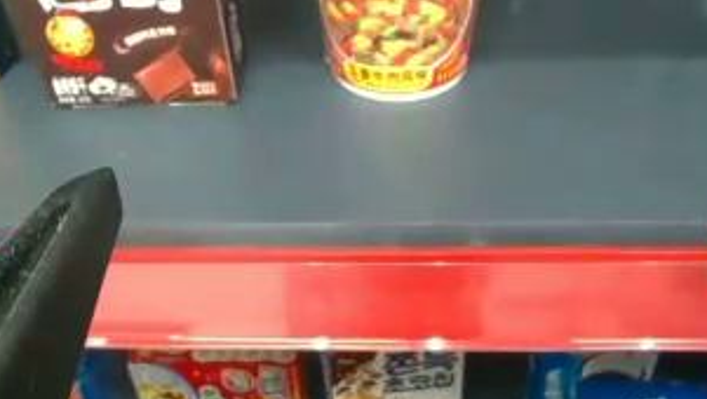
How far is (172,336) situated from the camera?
0.303 m

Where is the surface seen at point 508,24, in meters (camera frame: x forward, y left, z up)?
(0.414, -0.082, 0.092)

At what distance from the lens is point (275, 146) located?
0.335 m

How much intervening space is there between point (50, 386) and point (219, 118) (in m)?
0.268

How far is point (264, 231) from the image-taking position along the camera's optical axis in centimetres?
29.6

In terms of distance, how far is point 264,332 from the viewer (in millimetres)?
300

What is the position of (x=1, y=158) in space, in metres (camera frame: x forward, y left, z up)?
(0.337, 0.154, 0.018)

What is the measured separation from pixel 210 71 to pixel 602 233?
0.184 metres

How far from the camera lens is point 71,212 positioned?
0.107 meters

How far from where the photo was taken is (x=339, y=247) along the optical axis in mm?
295

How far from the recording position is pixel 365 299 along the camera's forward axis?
0.294 m

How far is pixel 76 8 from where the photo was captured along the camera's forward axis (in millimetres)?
332

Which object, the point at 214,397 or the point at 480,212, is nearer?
the point at 480,212

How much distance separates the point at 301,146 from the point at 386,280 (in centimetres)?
7.7

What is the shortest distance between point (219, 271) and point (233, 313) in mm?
19

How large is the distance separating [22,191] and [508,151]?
20.3 cm

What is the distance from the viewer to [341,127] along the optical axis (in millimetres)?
344

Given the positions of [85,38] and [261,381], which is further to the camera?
[261,381]

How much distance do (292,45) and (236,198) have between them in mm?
123

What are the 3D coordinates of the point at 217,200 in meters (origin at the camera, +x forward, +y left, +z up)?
(0.309, 0.055, -0.001)

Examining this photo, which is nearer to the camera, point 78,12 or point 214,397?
point 78,12
